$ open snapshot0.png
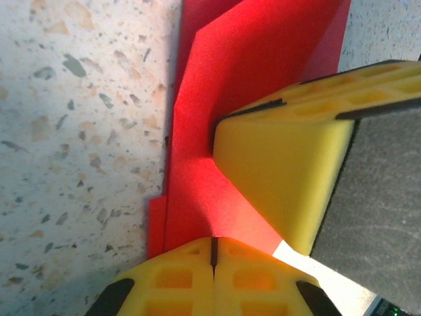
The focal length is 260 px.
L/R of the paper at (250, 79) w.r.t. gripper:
right
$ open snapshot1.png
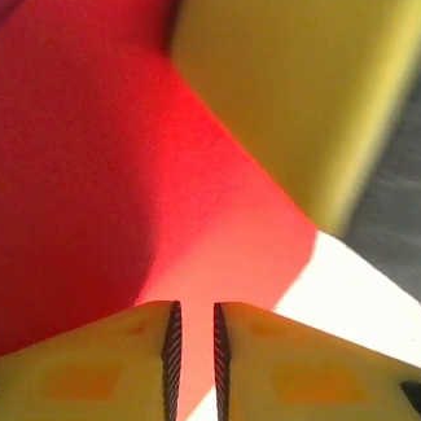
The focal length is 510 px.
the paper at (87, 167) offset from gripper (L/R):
left: 0.7 inches
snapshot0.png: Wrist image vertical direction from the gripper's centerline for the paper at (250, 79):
up
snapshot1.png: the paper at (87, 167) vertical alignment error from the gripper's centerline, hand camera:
up: 1.2 inches
